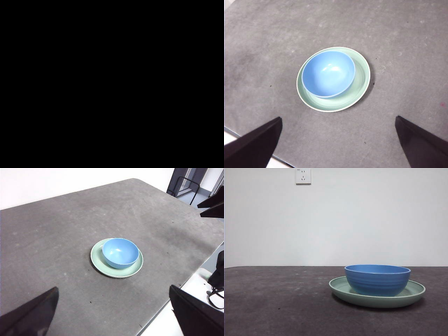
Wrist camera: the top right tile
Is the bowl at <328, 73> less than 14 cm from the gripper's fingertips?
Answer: No.
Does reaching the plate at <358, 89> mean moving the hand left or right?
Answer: Right.
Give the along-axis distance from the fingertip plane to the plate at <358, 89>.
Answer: Around 27.7 cm.
